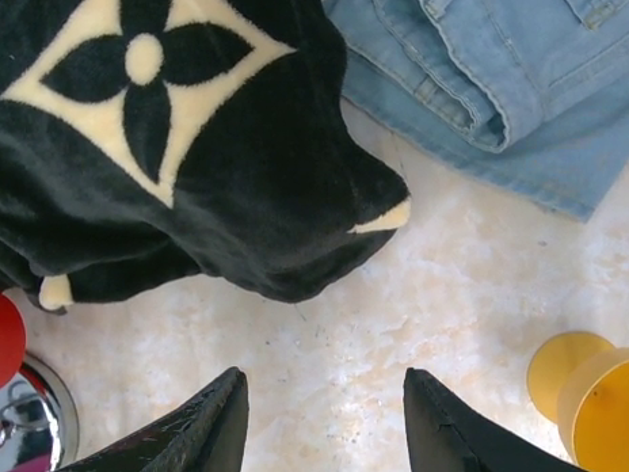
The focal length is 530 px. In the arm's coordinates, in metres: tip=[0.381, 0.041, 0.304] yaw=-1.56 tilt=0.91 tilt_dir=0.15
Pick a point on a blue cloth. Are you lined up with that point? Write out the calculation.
Blue cloth: at (529, 80)
Spot straight below the gripper: (397, 340)
Error right in the picture ≈ 0.096 m
Error up in the picture ≈ 0.187 m
Picture right, in the arm's axes = (cos(yaw), sin(yaw)) = (cos(-1.56), sin(-1.56)) = (0.011, -1.000)
Picture up, in the arm's axes = (-sin(yaw), cos(yaw)) = (1.000, 0.011)
Move = error right · picture right + error up · picture up = 0.096 · (0.011, -1.000) + 0.187 · (1.000, 0.011) = (0.188, -0.094) m
Goal = tip + move = (0.381, 0.041) + (0.188, -0.094) = (0.569, -0.053) m
Distance to move = √(0.188² + (-0.094)²) = 0.210 m
Lined up (within 0.02 m)? 0.210 ≥ 0.02, so no
